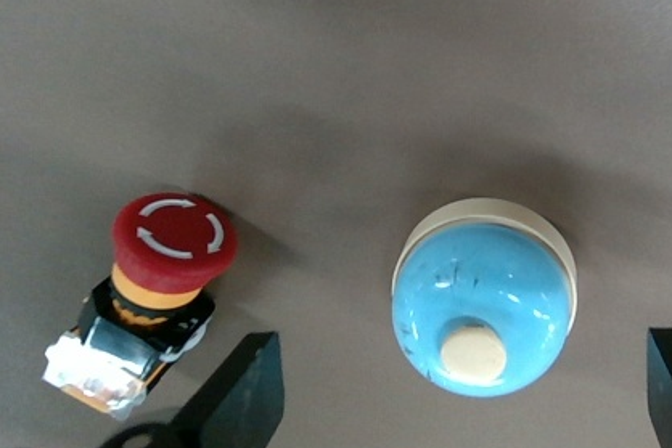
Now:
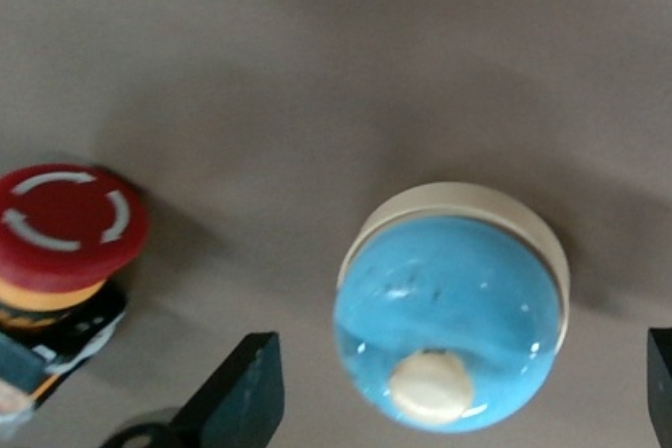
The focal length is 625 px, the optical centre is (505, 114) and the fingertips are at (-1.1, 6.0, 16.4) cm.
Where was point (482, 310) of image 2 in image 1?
[510, 294]
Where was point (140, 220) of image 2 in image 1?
[232, 237]
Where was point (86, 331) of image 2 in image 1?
[186, 329]
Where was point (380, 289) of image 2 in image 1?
[429, 282]
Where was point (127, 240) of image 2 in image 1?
[224, 251]
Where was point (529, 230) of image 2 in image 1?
[543, 232]
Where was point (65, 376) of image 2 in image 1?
[168, 366]
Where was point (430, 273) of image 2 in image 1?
[469, 267]
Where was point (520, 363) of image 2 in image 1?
[541, 335]
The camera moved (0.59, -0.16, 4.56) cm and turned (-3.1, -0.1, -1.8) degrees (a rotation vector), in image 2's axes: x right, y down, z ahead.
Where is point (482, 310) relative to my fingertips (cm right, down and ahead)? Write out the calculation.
Same point in image 1: (510, 294)
Lens distortion: small
With the camera's turn undone = (510, 294) rotated by (3.1, 0.1, 1.8) degrees = (506, 258)
Shift in y = 258 - 310 = -52 px
Pixels from centre = 258 - 114 = 144 px
Depth = (focal length × move down - pixels from centre × move ahead) / shift = (625 × (-0.16) - 144 × 4.56) / (-52) = (-100 - 656.64) / (-52) = -756.64 / (-52) = 14.6 cm
Right of the camera = (x - centre x) × depth / focal length = (482 - 505) × 14.6 / 625 = -0.5 cm
Down from the camera = (y - centre y) × depth / focal length = (310 - 114) × 14.6 / 625 = 4.6 cm
From the fingertips = (right, down, depth) - fingertips = (-0.5, 4.6, 14.6) - (-1.1, 6.0, 16.4) = (0.6, -1.4, -1.8) cm
Is that point where the fingertips would close? maybe
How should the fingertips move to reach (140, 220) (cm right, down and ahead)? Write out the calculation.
Same point in image 1: (232, 237)
Lens distortion: small
With the camera's turn undone = (232, 237) rotated by (3.1, 0.1, 1.8) degrees = (233, 194)
Shift in x = 233 - 140 = 93 px
Pixels from centre = 233 - 505 = -272 px
Depth = (focal length × move right - pixels from centre × move ahead) / shift = (625 × 0.59 - (-272) × 4.56) / 93 = (368.75 - (-1240.32)) / 93 = 1609.07 / 93 = 17.3 cm
Right of the camera = (x - centre x) × depth / focal length = (140 - 505) × 17.3 / 625 = -10.1 cm
Down from the camera = (y - centre y) × depth / focal length = (220 - 114) × 17.3 / 625 = 2.9 cm
From the fingertips = (right, down, depth) - fingertips = (-10.1, 2.9, 17.3) - (-1.1, 6.0, 16.4) = (-9.0, -3.1, 0.9) cm
Is that point where the fingertips would close? no
